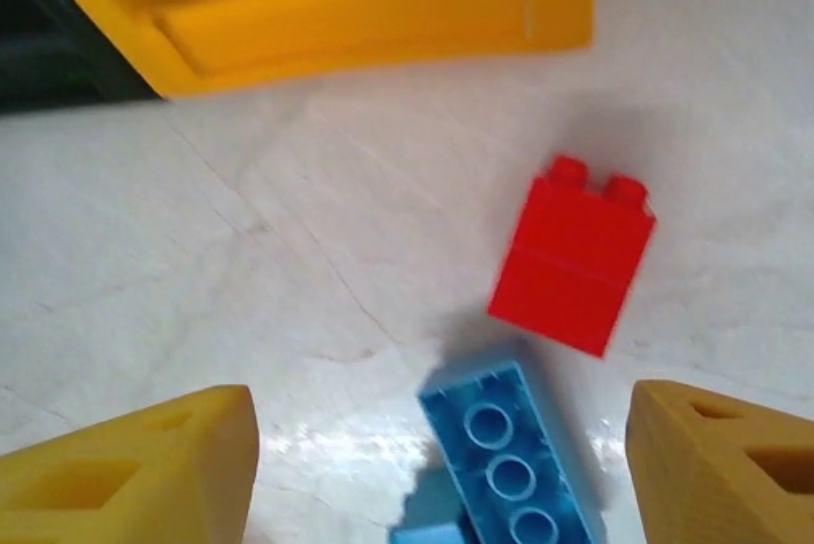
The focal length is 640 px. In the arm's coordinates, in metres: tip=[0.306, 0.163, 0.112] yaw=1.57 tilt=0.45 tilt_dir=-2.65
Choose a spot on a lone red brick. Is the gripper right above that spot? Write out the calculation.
Lone red brick: pixel (569, 255)
Spot straight below the gripper: (499, 299)
Gap right in the picture ~ 0.018 m
Gap up in the picture ~ 0.012 m
Picture right, in the arm's axes = (cos(yaw), sin(yaw)) = (cos(1.57), sin(1.57)) = (0.001, 1.000)
Picture up, in the arm's axes = (-sin(yaw), cos(yaw)) = (-1.000, 0.001)
Move = gap right * picture right + gap up * picture up = 0.018 * (0.001, 1.000) + 0.012 * (-1.000, 0.001) = (-0.012, 0.018) m
Target = tip + move = (0.306, 0.163) + (-0.012, 0.018) = (0.294, 0.181) m
Distance to move = sqrt((-0.012)**2 + 0.018**2) = 0.022 m
Lined up (within 0.02 m)? 0.022 >= 0.02, so no
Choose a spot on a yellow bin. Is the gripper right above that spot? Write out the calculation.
Yellow bin: pixel (358, 16)
Spot straight below the gripper: (499, 299)
Gap right in the picture ~ -0.032 m
Gap up in the picture ~ 0.071 m
Picture right, in the arm's axes = (cos(yaw), sin(yaw)) = (cos(1.57), sin(1.57)) = (0.001, 1.000)
Picture up, in the arm's axes = (-sin(yaw), cos(yaw)) = (-1.000, 0.001)
Move = gap right * picture right + gap up * picture up = -0.032 * (0.001, 1.000) + 0.071 * (-1.000, 0.001) = (-0.071, -0.032) m
Target = tip + move = (0.306, 0.163) + (-0.071, -0.032) = (0.235, 0.131) m
Distance to move = sqrt((-0.071)**2 + (-0.032)**2) = 0.078 m
Lined up (within 0.02 m)? 0.078 >= 0.02, so no
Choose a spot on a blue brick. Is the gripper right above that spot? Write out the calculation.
Blue brick: pixel (510, 477)
Spot straight below the gripper: (499, 299)
Gap right in the picture ~ 0.001 m
Gap up in the picture ~ -0.055 m
Picture right, in the arm's axes = (cos(yaw), sin(yaw)) = (cos(1.57), sin(1.57)) = (0.001, 1.000)
Picture up, in the arm's axes = (-sin(yaw), cos(yaw)) = (-1.000, 0.001)
Move = gap right * picture right + gap up * picture up = 0.001 * (0.001, 1.000) + (-0.055) * (-1.000, 0.001) = (0.055, 0.001) m
Target = tip + move = (0.306, 0.163) + (0.055, 0.001) = (0.361, 0.164) m
Distance to move = sqrt(0.055**2 + 0.001**2) = 0.055 m
Lined up (within 0.02 m)? 0.055 >= 0.02, so no
